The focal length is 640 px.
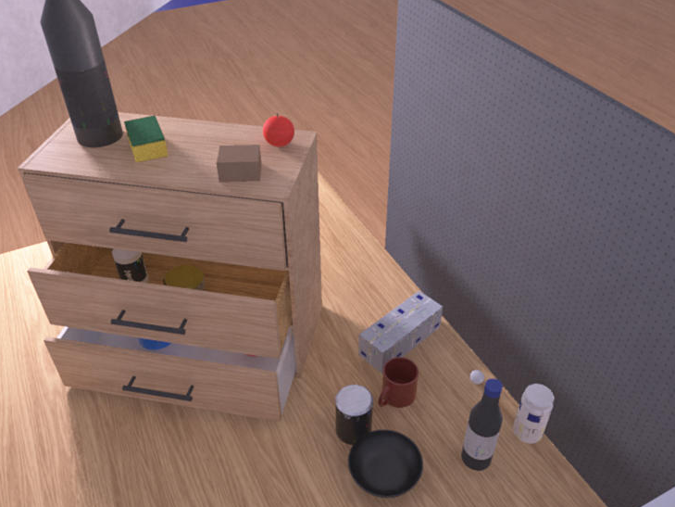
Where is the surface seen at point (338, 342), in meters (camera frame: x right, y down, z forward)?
(0.002, 0.209, 1.508)

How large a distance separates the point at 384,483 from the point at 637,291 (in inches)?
26.37

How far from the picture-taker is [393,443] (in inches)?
50.59

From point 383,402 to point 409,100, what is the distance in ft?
3.340

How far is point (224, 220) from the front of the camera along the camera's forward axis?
3.777 feet

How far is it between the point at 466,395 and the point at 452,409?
0.050m

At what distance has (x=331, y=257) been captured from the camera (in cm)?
173.9

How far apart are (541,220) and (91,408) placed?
1129mm

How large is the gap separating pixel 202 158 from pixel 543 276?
3.036ft

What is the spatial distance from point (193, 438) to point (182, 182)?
0.534m

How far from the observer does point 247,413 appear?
1336 millimetres

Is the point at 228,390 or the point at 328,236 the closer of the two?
the point at 228,390

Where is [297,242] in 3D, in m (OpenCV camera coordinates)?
(-0.076, -0.021, 1.227)

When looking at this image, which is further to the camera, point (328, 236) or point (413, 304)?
point (328, 236)

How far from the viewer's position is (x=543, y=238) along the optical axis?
159.0 centimetres

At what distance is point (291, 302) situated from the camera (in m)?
1.274

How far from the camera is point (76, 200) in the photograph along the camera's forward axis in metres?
1.192

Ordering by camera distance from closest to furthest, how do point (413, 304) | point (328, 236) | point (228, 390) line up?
point (228, 390), point (413, 304), point (328, 236)

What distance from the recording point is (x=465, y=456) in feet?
4.105

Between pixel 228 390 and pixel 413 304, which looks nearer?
pixel 228 390

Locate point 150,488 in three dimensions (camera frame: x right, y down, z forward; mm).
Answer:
(-359, 452, 1232)

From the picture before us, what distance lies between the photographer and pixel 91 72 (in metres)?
1.149

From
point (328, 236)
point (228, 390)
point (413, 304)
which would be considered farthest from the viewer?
point (328, 236)
